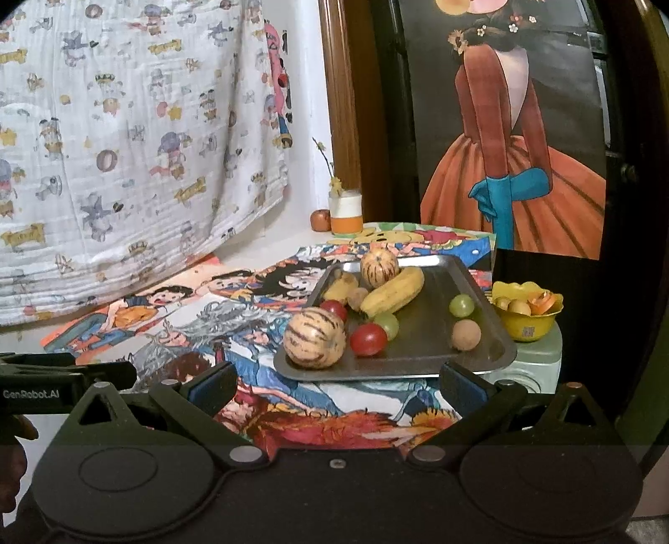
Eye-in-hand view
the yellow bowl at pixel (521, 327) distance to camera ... 64.6 centimetres.
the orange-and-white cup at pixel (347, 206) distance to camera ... 72.0 centimetres.
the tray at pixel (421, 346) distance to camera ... 27.1 centimetres.
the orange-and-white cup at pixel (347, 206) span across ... 7.5 centimetres.
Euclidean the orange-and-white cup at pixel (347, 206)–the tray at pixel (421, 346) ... 51.4 centimetres.
